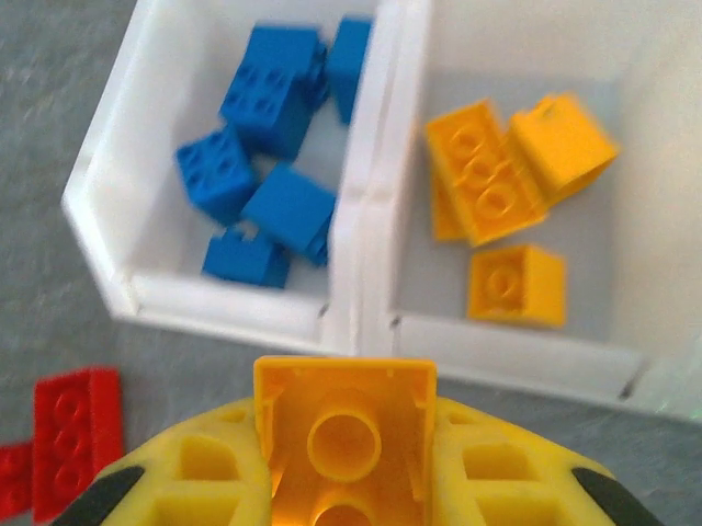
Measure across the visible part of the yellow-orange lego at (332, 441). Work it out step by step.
Actual size ≈ 2.8 cm
Edges: (260, 441), (430, 441)
Apparent size = 430 − 260 = 170 px
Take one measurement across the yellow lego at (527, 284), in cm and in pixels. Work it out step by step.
Actual size ≈ 4.1 cm
Edges: (471, 282), (565, 287)
Apparent size = √((565 − 471)² + (287 − 282)²) = 94 px
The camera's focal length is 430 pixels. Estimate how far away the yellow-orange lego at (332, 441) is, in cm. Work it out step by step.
Depth = focal length × actual size ÷ apparent size = 430 × 2.8 ÷ 170 = 7.1 cm
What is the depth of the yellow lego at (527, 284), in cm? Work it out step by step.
Depth = focal length × actual size ÷ apparent size = 430 × 4.1 ÷ 94 = 18.8 cm
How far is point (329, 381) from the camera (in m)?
0.07
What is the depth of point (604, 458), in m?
0.19
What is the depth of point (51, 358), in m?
0.23
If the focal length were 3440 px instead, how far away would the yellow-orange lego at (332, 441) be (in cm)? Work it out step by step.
Depth = focal length × actual size ÷ apparent size = 3440 × 2.8 ÷ 170 = 56.7 cm
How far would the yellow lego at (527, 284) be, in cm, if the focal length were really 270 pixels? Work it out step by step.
Depth = focal length × actual size ÷ apparent size = 270 × 4.1 ÷ 94 = 11.8 cm
